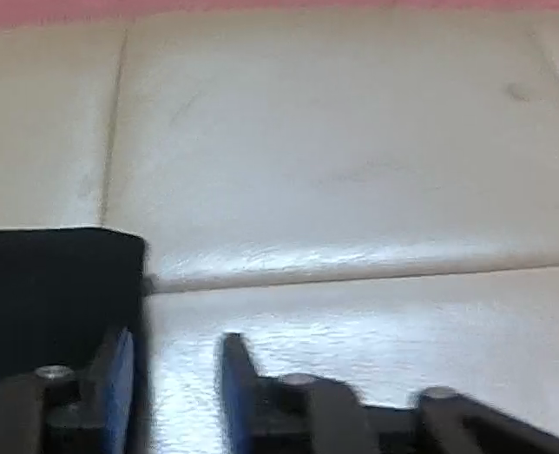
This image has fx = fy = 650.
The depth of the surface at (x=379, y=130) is 10.0 inches.
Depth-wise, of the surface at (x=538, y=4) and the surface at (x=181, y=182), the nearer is the surface at (x=181, y=182).
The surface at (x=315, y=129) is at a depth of 10.0 inches.
